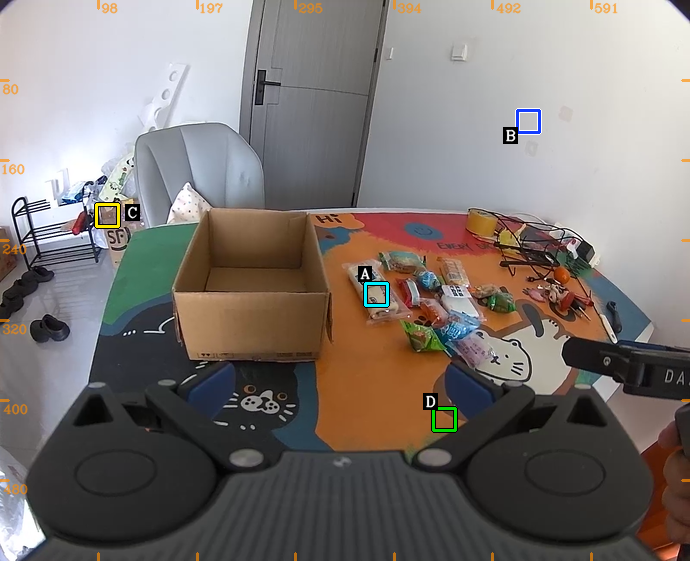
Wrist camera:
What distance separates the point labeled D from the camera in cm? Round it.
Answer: 32cm
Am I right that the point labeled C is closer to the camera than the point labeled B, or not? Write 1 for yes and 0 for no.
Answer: 0
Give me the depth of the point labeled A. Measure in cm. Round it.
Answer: 44cm
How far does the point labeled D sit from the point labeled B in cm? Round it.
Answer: 113cm
